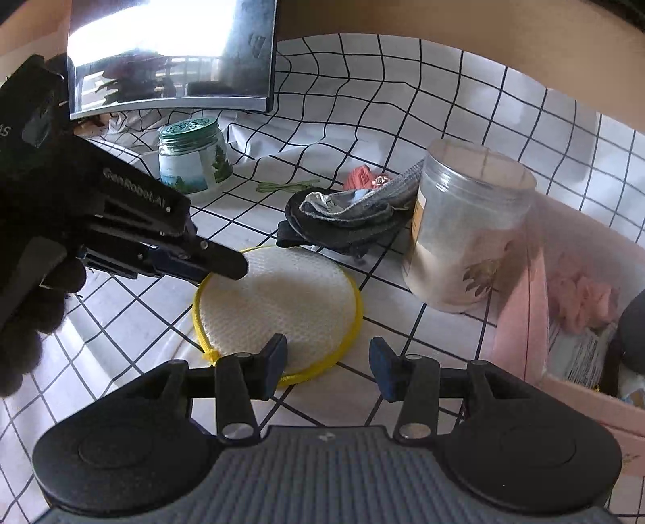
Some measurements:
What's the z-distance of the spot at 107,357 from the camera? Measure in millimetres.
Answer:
About 159 mm.
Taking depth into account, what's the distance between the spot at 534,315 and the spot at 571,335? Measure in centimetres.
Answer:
About 8.0 cm.
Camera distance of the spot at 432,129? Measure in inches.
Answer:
About 11.5 in.
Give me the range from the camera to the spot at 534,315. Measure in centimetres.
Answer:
About 12.5 cm.
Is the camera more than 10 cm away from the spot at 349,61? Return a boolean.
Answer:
True
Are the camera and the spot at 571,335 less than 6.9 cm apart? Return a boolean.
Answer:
False
